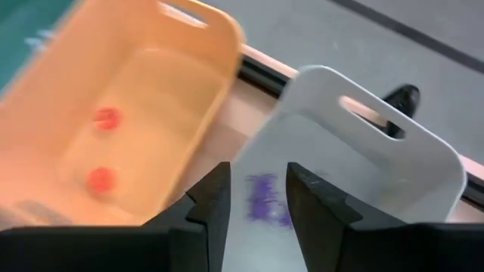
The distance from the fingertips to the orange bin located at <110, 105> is 215 mm.
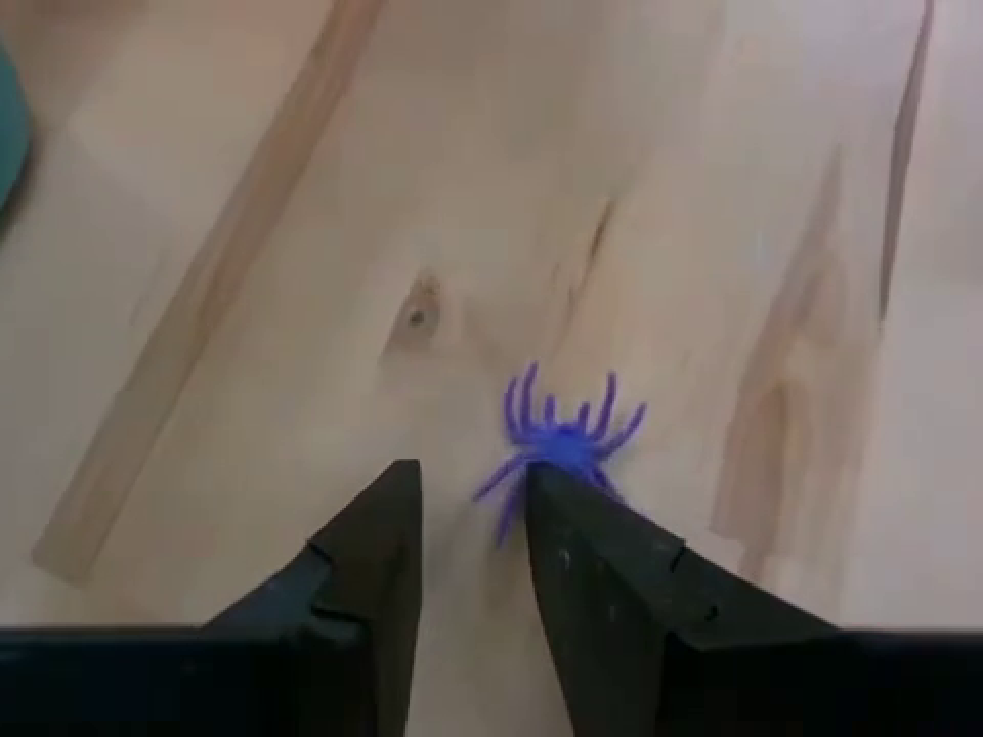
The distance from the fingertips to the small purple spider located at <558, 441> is 20 mm.
